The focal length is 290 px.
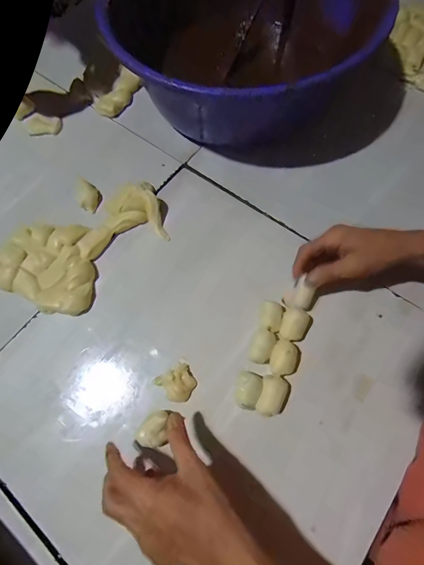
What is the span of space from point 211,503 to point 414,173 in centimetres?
58.8

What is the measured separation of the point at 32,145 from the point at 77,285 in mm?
322

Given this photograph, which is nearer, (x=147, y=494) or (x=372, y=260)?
(x=147, y=494)

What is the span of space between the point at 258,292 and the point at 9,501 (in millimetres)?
408

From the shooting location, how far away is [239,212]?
45.3 centimetres

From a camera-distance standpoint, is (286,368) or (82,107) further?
(82,107)

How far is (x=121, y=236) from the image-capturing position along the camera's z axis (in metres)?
0.459

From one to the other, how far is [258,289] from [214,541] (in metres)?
0.297

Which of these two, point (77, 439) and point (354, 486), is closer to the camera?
point (354, 486)

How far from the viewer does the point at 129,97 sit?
55.4cm

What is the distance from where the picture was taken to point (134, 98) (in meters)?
0.550

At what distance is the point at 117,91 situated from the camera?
54.9 cm

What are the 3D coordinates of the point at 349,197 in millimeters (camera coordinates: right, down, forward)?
(266, -164, 555)

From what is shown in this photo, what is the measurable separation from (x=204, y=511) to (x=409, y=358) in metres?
0.312

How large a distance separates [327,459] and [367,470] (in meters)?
0.048

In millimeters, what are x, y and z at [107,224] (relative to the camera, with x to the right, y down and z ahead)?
(-165, -91, 452)

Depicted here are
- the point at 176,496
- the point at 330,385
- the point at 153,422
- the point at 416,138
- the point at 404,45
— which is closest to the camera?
the point at 176,496

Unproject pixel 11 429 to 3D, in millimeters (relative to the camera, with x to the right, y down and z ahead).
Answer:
(-277, 202, 397)

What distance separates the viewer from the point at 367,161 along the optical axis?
0.512m

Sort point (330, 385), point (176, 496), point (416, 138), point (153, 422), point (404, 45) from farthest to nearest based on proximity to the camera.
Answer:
point (404, 45) → point (416, 138) → point (330, 385) → point (153, 422) → point (176, 496)

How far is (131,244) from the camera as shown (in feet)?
1.526

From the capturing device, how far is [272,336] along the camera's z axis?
379 mm

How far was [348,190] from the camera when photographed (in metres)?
0.547
